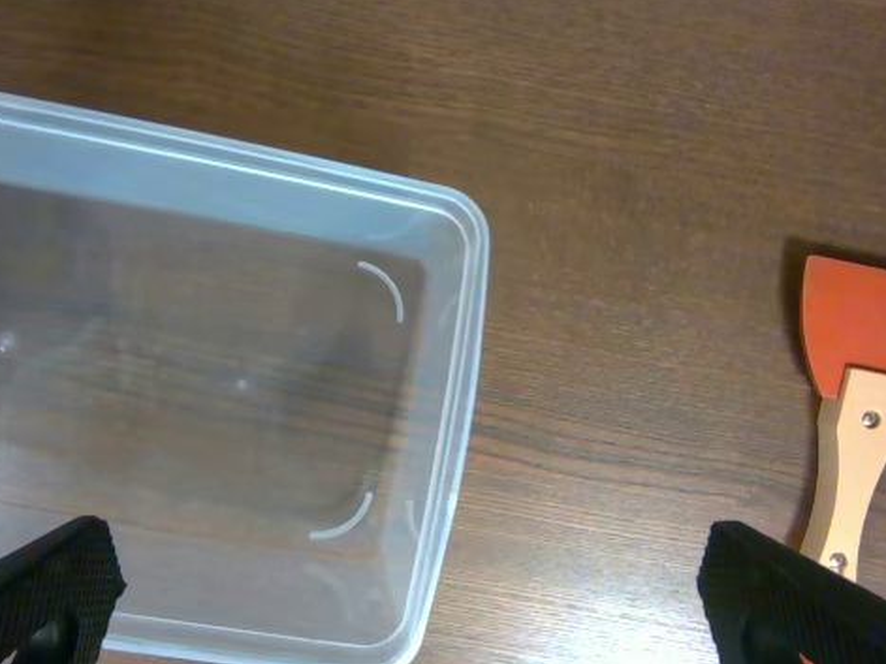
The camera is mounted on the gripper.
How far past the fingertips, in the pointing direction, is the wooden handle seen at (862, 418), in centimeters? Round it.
19 cm along the approach axis.
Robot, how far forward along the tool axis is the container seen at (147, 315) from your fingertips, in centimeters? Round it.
23 cm ahead.
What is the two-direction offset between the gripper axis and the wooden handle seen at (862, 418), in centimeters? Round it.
Shift 24 cm to the right and 10 cm down.
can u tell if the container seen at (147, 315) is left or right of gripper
For the container seen at (147, 315), it's left.
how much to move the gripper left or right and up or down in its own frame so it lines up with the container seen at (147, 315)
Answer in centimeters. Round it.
To line the gripper up with the container seen at (147, 315) in its own frame, it should move 14 cm to the left and 6 cm down.
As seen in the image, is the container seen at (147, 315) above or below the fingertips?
In the image, the container seen at (147, 315) is above the fingertips.
